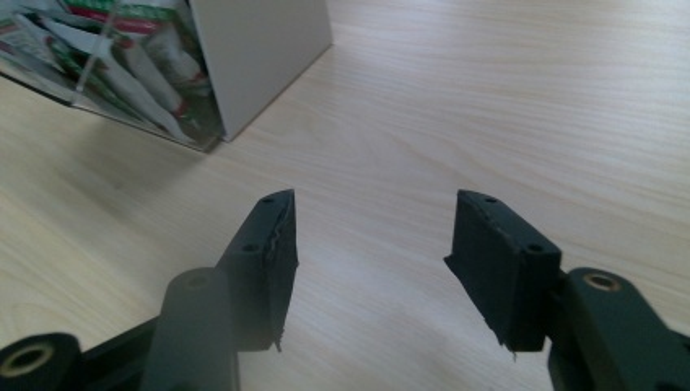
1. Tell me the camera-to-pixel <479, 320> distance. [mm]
Approx. 148 mm.
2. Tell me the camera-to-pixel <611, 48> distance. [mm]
Approx. 232 mm.
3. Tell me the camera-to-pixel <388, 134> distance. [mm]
Approx. 219 mm.
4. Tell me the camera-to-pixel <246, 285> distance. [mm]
Approx. 73 mm.
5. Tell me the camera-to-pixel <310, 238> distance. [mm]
Approx. 184 mm.
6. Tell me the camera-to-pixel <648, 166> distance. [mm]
Approx. 176 mm.
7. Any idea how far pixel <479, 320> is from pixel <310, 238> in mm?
Approx. 88 mm.
